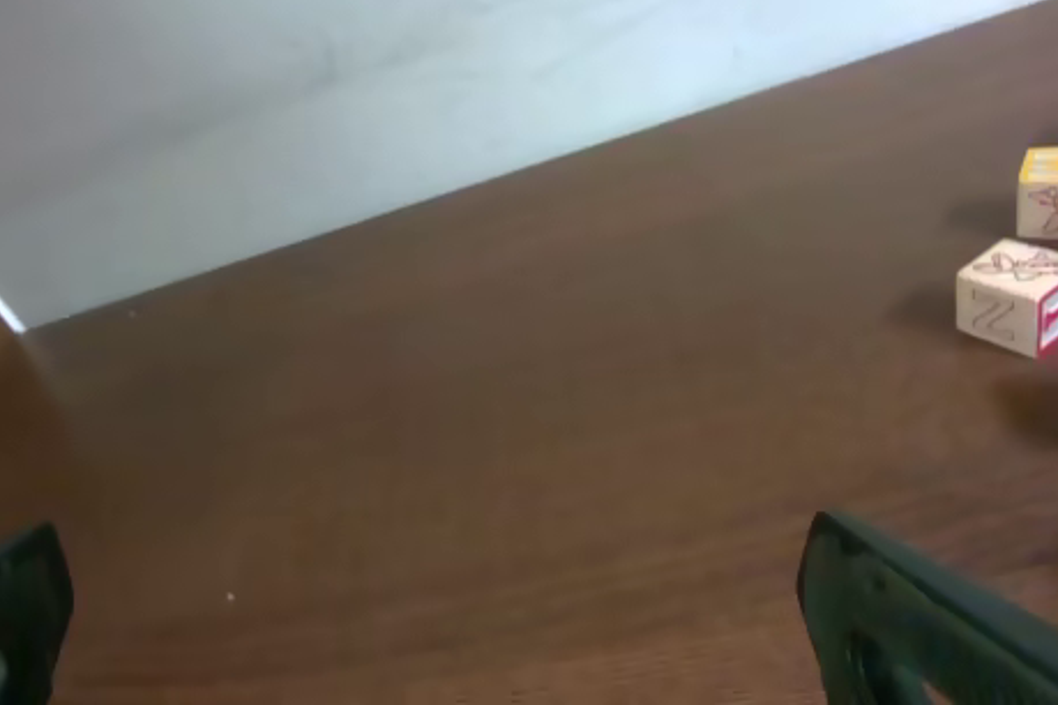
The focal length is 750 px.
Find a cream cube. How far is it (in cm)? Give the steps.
Pixel: (1024, 282)
Endpoints: (1007, 347), (1034, 247)
Size in the image = √((1034 - 1007)² + (347 - 247)²) = 104 px
Actual size ≈ 4.0 cm
Depth = focal length × actual size / size in the image = 750 × 4.0 / 104 = 28.8 cm
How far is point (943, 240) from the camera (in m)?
0.359
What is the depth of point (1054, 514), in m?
0.235
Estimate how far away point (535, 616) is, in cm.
27.3
